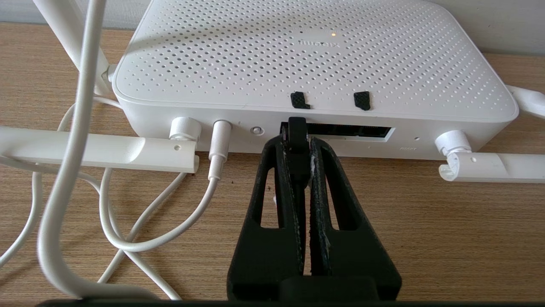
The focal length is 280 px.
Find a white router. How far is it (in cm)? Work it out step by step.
Location: (315, 56)
Edge pixels: (118, 68), (504, 83)
Span in the image = √((504 - 118)² + (83 - 68)²) = 386 px
Real span ≈ 19.8 cm
Depth = focal length · real span / span in the image = 280 · 19.8 / 386 = 14.4 cm
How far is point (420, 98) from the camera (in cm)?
13.4
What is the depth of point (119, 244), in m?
0.100
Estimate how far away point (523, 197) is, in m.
0.144
